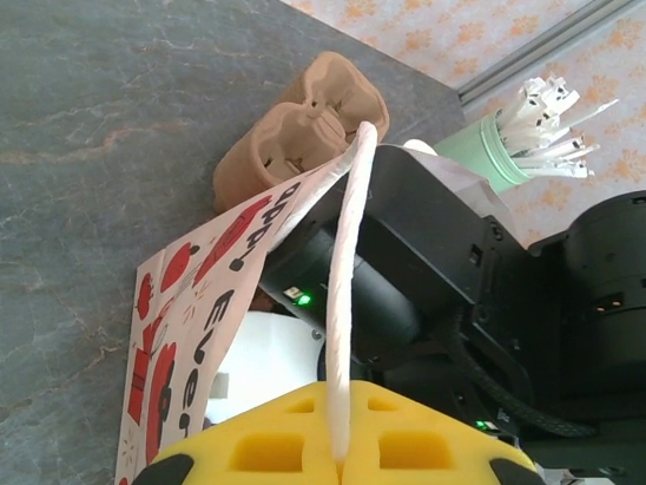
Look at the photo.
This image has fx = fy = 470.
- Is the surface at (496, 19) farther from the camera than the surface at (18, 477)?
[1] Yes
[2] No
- [1] Yes
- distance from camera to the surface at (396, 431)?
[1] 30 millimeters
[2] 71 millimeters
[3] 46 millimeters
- [2] 71 millimeters
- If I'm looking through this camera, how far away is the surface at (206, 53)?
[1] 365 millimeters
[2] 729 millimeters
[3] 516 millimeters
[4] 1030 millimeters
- [3] 516 millimeters
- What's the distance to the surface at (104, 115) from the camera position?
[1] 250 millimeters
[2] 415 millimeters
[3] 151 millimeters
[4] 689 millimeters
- [2] 415 millimeters
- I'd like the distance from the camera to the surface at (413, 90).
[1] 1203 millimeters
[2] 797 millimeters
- [2] 797 millimeters
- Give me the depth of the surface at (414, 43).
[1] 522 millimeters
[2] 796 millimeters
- [2] 796 millimeters
